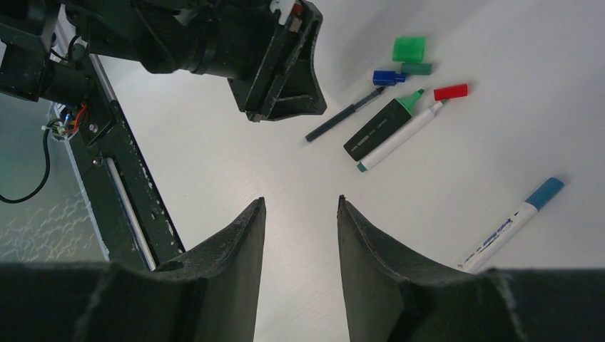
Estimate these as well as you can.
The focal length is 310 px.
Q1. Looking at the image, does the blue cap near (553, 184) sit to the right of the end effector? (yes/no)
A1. Yes.

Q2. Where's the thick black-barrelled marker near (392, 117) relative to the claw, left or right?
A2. Right.

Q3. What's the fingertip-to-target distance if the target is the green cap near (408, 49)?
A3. About 24.9 centimeters.

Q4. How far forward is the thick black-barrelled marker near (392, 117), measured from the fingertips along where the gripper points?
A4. About 15.8 centimeters.

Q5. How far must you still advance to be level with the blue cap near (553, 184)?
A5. About 7.4 centimeters.

